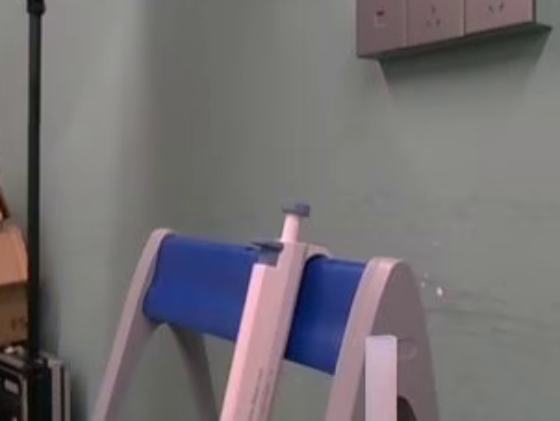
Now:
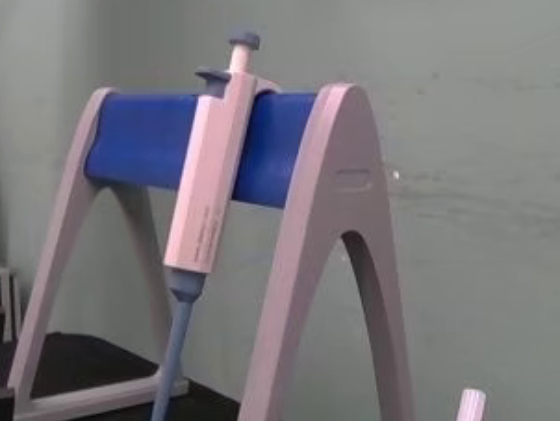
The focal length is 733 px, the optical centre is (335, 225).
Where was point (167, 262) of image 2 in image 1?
out of view
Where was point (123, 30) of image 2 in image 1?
[175, 138]
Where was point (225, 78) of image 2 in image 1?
[278, 248]
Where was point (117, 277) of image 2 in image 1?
[165, 373]
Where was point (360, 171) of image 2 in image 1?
[406, 340]
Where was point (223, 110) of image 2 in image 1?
[276, 278]
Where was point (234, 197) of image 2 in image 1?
[286, 357]
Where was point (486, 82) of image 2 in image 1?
[525, 207]
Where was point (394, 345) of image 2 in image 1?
out of view
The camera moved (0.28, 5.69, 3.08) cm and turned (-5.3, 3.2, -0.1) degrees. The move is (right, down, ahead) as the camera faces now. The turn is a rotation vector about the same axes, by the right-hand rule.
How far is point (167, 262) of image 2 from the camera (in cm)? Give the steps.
In image 1: out of view, so can't triangulate
Estimated depth ≈ 42.1 cm
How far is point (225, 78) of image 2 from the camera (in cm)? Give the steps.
In image 1: (278, 248)
Lens distortion: small
Without the rotation = (278, 248) rotated by (5.3, -3.2, 0.1) degrees = (236, 180)
Disparity in y = 180 − 78 = 102 px
Pixels from centre = 180 − 225 = -45 px
Depth = (focal length × move down − pixels from centre × move ahead) / disparity = (733 × 5.69 − (-45) × 3.08) / 102 = (4170.77 − (-138.6)) / 102 = 4309.37 / 102 = 42.2 cm
